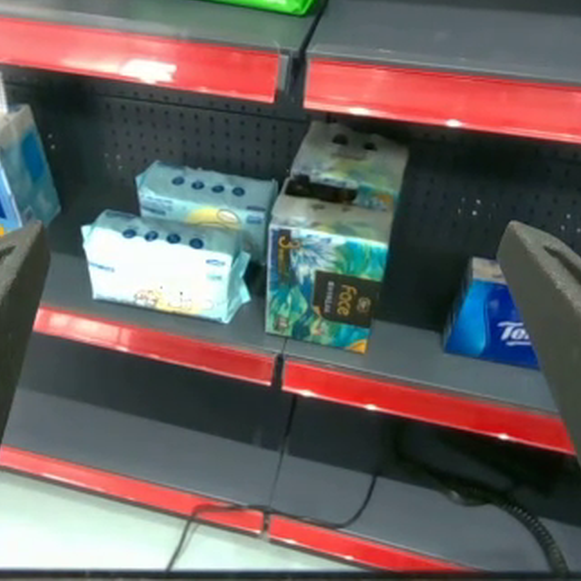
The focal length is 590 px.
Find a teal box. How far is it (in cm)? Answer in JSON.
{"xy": [329, 237], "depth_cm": 62.5}
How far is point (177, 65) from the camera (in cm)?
49.4
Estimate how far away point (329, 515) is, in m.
0.937
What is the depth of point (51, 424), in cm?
104.9
